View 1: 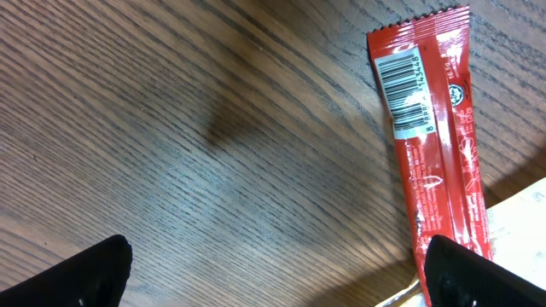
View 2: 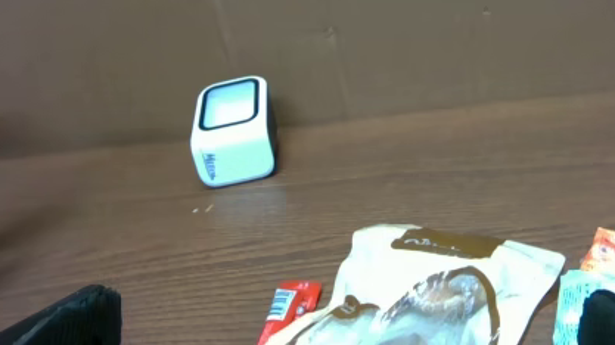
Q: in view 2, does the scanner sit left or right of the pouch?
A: left
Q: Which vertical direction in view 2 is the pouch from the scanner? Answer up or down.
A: down
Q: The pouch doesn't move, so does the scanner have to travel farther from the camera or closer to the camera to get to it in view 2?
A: closer
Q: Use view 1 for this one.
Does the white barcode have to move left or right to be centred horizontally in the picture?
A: left
